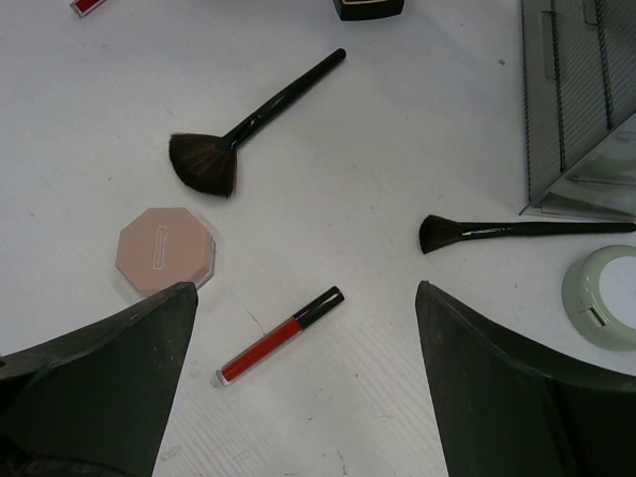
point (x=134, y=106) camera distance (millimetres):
377
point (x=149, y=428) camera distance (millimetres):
112
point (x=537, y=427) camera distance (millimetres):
67
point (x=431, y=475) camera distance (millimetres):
272
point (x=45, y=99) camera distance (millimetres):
380
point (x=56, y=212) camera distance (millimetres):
340
